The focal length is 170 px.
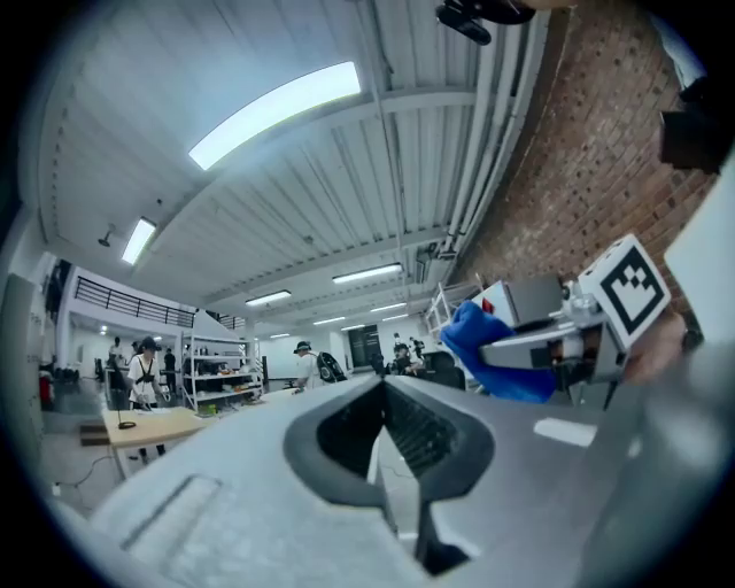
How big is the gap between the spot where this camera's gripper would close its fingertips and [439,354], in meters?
1.411

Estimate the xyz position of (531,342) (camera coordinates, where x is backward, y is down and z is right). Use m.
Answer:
(-0.121, 0.048, 0.142)

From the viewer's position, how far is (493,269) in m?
1.939

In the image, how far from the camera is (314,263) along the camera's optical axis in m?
2.827

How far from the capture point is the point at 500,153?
0.984 m

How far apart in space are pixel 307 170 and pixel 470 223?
1.912 meters

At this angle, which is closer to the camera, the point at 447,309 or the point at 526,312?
the point at 526,312

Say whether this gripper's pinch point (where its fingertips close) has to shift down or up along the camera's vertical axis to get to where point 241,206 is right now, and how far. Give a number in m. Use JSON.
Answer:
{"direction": "up", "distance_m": 0.978}

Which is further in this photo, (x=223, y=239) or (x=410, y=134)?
(x=223, y=239)

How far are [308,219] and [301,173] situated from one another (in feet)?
2.146

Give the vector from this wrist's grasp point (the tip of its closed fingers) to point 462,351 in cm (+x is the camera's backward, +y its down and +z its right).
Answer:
(-6.0, 1.4, 8.8)

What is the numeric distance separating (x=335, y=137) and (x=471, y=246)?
232.7cm

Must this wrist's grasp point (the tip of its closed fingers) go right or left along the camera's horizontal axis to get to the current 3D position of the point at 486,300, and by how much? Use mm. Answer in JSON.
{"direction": "right", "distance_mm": 848}

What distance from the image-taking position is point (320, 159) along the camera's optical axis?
128.7cm

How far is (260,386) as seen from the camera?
150.88 inches

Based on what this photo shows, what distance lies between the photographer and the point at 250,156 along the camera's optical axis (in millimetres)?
921

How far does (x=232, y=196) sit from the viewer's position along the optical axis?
135.2 centimetres

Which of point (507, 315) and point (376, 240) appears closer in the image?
point (507, 315)

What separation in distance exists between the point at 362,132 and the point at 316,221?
118.3cm

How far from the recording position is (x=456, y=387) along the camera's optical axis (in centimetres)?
115.8

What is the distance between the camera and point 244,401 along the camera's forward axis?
3342 mm

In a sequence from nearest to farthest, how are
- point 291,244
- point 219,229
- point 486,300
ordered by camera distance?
point 486,300 → point 219,229 → point 291,244

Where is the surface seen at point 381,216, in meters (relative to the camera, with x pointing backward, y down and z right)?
(-2.177, -0.985, 0.095)

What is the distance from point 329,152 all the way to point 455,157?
4.123 feet

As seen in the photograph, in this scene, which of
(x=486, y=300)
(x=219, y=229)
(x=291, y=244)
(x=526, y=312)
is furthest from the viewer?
(x=291, y=244)

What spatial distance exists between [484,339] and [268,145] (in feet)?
5.174

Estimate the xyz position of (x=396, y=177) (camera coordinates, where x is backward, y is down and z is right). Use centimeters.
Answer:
(-160.4, -118.5, 23.0)
